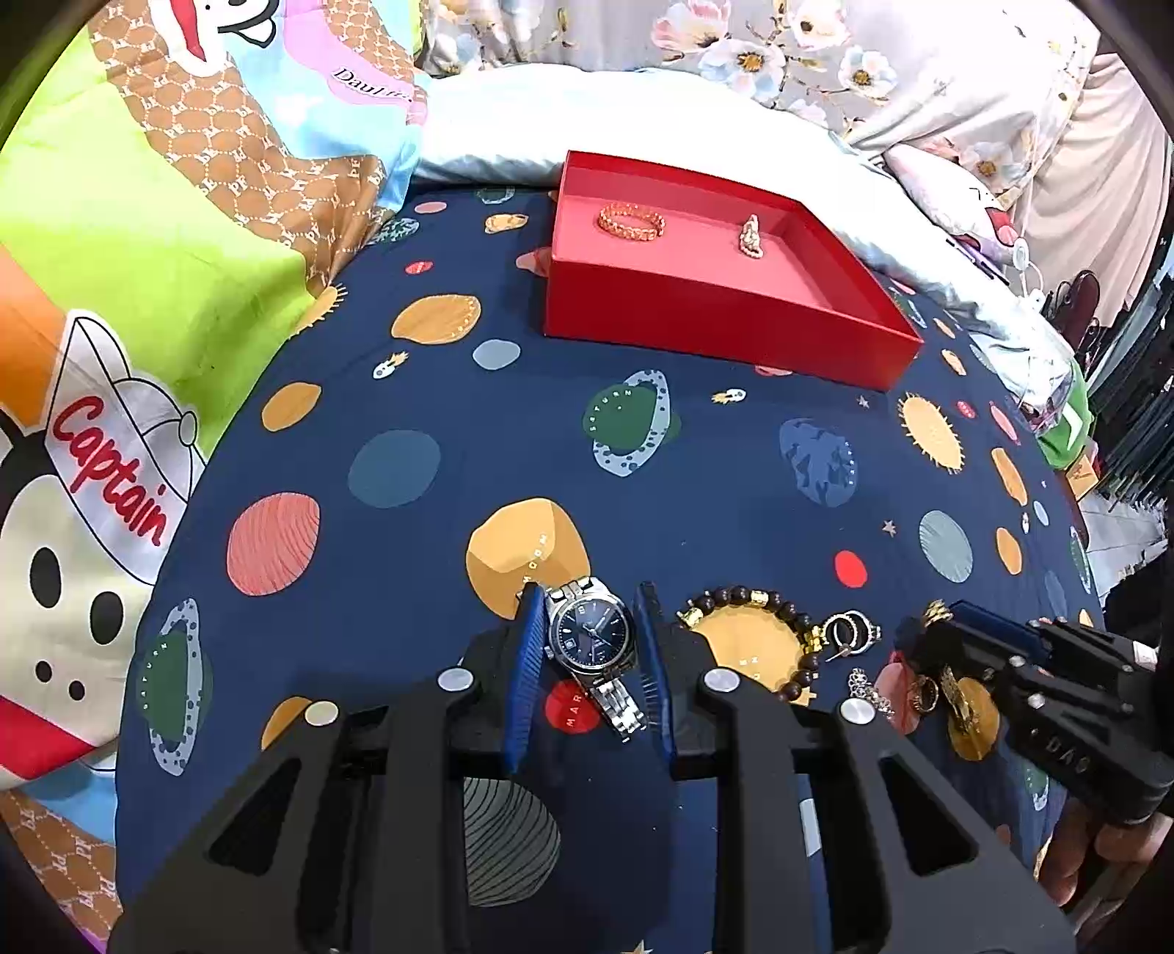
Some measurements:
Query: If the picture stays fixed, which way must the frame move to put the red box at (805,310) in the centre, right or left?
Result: Right.
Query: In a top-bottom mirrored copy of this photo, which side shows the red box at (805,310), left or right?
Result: Right.
